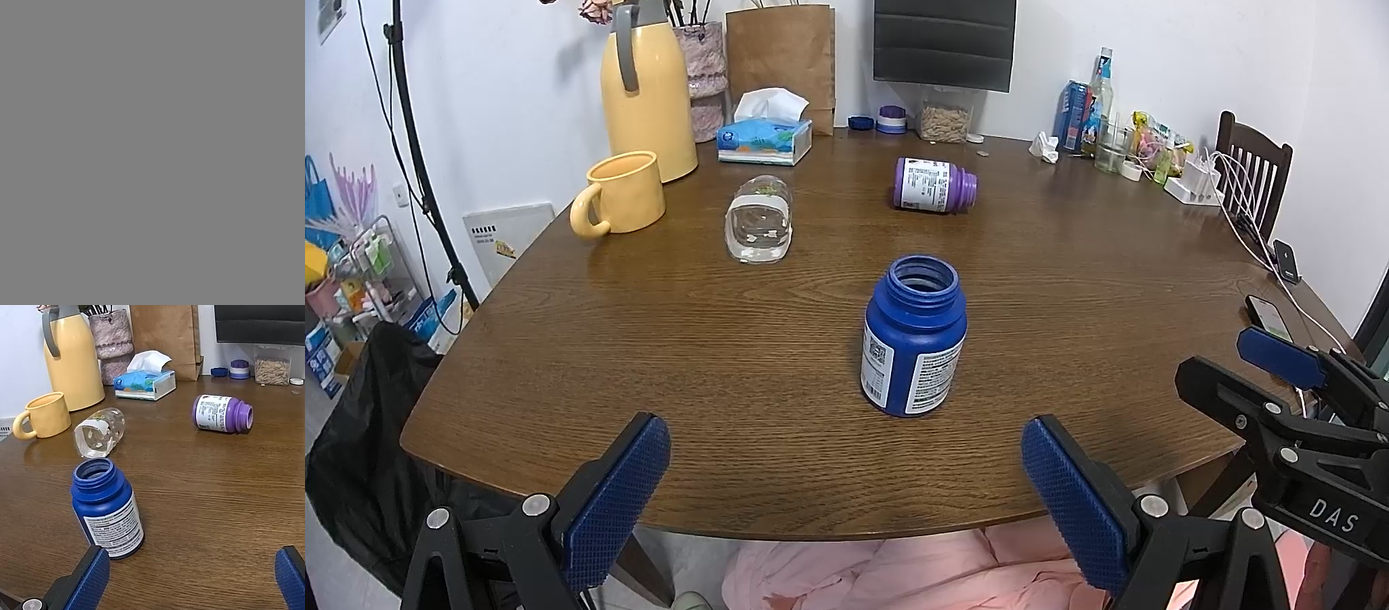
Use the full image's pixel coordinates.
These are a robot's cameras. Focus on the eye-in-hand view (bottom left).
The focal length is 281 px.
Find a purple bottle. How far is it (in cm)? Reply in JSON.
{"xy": [222, 415], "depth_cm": 46.2}
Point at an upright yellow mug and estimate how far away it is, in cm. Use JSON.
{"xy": [44, 416], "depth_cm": 53.1}
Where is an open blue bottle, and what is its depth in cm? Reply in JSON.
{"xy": [107, 509], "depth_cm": 24.4}
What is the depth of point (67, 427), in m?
0.583
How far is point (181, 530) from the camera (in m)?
0.312
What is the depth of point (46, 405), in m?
0.520
